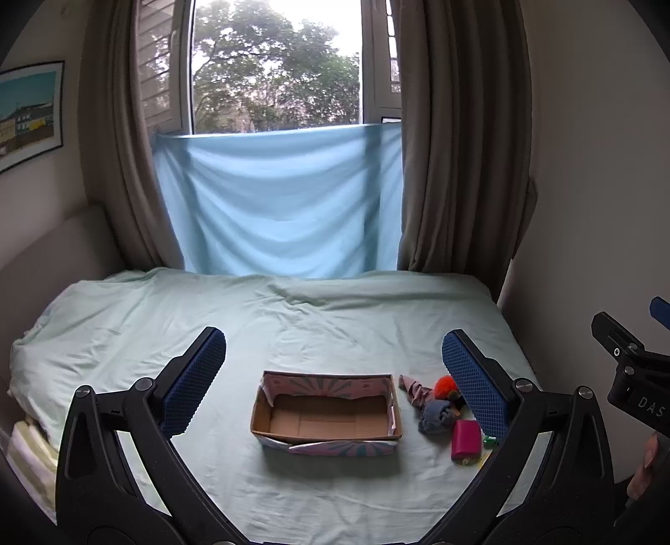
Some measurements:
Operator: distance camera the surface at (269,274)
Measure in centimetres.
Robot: 131.9
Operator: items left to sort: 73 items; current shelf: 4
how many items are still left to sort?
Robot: 73 items
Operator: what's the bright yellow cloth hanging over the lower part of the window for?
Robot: the cloth over the lower window is actually light blue, not yellow, and it seems to be covering the glass.
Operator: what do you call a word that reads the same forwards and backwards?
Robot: it's called a palindrome, like 'level'.
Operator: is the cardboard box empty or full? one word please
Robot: empty
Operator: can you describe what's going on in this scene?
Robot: a gripper is held over a bed with a pale green sheet, where a cardboard box sits beside a small pile of colourful items. behind the bed there's a window with dark curtains and a light blue cloth across its lower part. a framed picture hangs on the left wall.
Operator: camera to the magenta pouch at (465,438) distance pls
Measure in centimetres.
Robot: 43.5
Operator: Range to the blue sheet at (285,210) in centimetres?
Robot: 116.3
